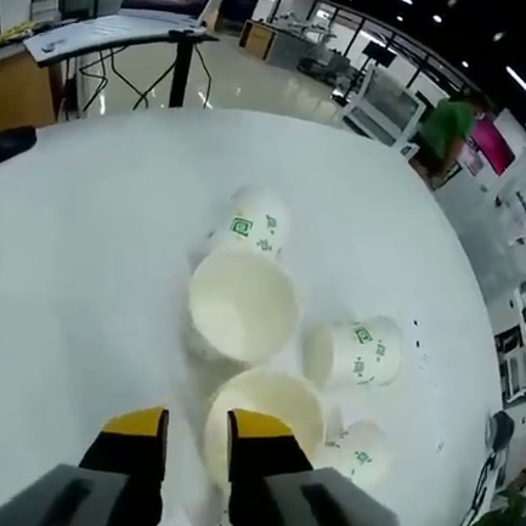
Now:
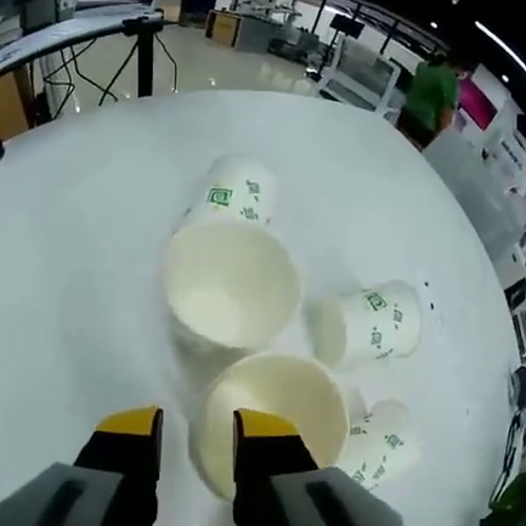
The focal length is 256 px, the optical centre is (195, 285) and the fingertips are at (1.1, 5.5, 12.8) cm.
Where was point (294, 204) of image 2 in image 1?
[304, 235]
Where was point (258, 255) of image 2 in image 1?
[268, 286]
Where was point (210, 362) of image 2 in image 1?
[215, 371]
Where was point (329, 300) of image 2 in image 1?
[323, 327]
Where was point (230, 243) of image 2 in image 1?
[246, 273]
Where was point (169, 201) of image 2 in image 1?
[193, 215]
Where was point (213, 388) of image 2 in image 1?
[216, 396]
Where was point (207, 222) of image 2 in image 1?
[228, 250]
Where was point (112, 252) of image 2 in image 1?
[134, 258]
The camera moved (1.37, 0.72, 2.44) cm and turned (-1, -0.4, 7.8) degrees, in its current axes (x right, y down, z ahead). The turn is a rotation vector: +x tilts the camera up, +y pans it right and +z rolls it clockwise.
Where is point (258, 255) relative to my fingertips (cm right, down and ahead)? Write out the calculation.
In image 1: (268, 286)
Lens distortion: small
Without the rotation = (268, 286) rotated by (1, 0.4, -7.8) degrees = (269, 271)
Shift in y = 271 - 255 = 16 px
Pixels from centre = 271 - 285 = -14 px
Depth = (focal length * move down - pixels from centre * move ahead) / shift = (256 * 0.72 - (-14) * 2.44) / 16 = (184.32 - (-34.16)) / 16 = 218.48 / 16 = 13.7 cm
Right of the camera = (x - centre x) * depth / focal length = (258 - 195) * 13.7 / 256 = 3.4 cm
Down from the camera = (y - centre y) * depth / focal length = (255 - 285) * 13.7 / 256 = -1.6 cm
Offset = (right, down, depth) - fingertips = (3.4, -1.6, 13.7) - (1.1, 5.5, 12.8) = (2.3, -7.1, 0.9) cm
Between the fingers? no
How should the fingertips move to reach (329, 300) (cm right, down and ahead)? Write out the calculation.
In image 1: (323, 327)
Lens distortion: too large to triangulate
Estimated depth ≈ 18.5 cm
Right of the camera ≈ 10.8 cm
Down from the camera ≈ 1.2 cm
Offset = (right, down, depth) - fingertips = (10.8, 1.2, 18.5) - (1.1, 5.5, 12.8) = (9.7, -4.3, 5.7) cm
Between the fingers? no
